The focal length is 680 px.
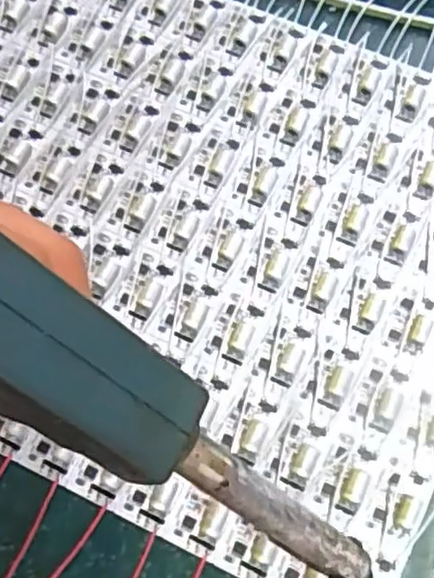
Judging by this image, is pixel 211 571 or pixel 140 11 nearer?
pixel 211 571

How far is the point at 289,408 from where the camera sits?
0.923 ft

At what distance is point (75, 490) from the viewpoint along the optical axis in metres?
0.281

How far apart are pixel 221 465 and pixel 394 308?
0.443ft

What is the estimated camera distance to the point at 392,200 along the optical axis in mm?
303

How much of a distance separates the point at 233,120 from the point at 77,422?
204mm

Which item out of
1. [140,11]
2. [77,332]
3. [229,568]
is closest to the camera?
[77,332]

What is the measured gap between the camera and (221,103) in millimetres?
326

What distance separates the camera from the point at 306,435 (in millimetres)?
278

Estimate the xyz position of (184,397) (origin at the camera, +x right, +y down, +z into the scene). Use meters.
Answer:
(-0.008, 0.027, 0.169)

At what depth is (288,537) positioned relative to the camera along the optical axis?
19.7cm

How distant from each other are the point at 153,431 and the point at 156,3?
0.257m

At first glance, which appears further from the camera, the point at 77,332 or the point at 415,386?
the point at 415,386

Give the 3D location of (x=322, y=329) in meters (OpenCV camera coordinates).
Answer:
(0.046, 0.017, 0.289)

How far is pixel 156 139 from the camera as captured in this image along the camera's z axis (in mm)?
322

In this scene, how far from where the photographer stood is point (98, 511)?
0.912ft

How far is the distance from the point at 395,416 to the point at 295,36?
0.192 meters

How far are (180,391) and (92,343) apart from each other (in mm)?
26

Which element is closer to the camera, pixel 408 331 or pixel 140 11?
pixel 408 331

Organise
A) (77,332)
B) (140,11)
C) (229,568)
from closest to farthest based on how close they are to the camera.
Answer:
(77,332) → (229,568) → (140,11)

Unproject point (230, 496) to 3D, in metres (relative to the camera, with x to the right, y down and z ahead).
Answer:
(0.004, 0.057, 0.187)

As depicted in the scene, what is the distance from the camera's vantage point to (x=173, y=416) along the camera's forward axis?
16.6 cm
